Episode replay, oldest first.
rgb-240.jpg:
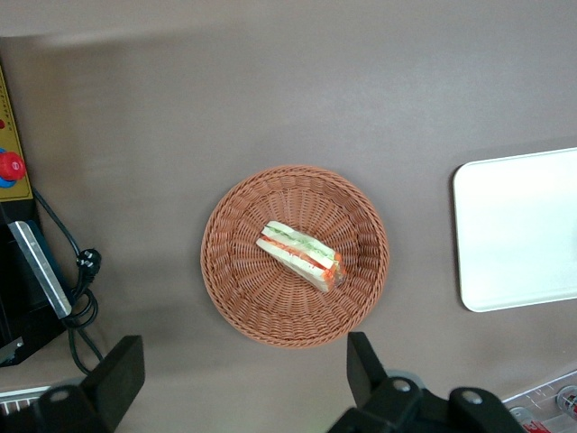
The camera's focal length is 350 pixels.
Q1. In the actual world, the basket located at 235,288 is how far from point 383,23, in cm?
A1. approximately 49.4 centimeters

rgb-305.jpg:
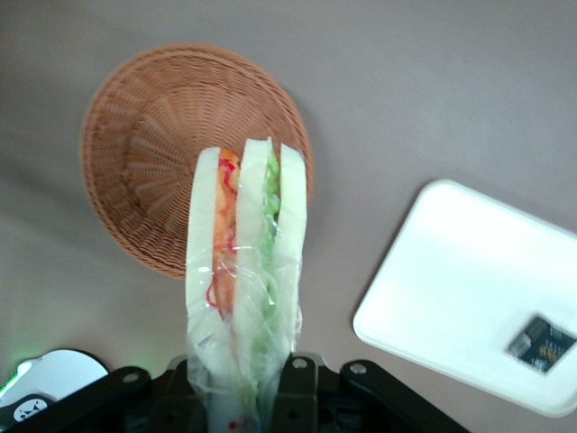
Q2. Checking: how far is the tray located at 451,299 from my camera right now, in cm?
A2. approximately 51.3 centimeters

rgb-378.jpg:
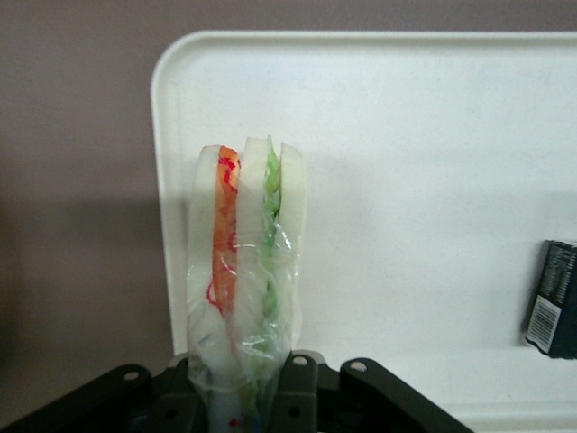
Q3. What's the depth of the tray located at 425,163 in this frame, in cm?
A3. approximately 22.0 centimeters

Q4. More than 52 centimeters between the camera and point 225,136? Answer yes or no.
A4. no

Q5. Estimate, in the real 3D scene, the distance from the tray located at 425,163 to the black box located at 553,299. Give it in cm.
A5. approximately 12.3 centimeters

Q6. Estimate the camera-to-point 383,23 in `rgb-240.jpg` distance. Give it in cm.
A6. approximately 55.6 centimeters

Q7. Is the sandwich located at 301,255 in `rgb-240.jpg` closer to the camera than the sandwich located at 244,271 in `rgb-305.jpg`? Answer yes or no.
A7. no

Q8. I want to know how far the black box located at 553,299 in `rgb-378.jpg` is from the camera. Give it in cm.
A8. approximately 22.6 centimeters

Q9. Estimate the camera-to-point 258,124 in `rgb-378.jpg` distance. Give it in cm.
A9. approximately 21.1 centimeters

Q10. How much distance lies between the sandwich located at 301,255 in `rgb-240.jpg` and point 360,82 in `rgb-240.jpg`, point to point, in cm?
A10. approximately 29.9 centimeters

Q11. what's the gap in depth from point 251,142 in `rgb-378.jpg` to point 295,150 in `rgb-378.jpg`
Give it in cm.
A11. approximately 6.6 centimeters

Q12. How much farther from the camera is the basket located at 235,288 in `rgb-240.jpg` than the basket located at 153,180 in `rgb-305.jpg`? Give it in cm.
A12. 10.6 centimeters

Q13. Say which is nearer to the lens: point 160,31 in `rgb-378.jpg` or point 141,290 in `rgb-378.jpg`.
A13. point 160,31 in `rgb-378.jpg`

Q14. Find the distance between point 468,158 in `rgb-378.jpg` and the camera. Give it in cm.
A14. approximately 22.0 centimeters

